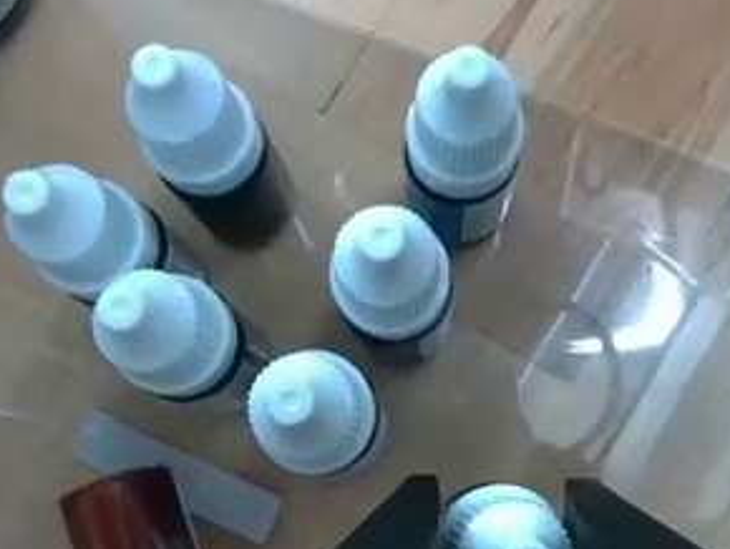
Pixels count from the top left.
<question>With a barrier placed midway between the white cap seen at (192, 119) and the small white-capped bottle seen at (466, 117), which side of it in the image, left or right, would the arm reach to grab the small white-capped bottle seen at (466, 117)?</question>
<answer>right</answer>
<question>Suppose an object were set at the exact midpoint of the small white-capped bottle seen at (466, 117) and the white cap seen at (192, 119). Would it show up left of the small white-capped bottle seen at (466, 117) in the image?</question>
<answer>yes</answer>
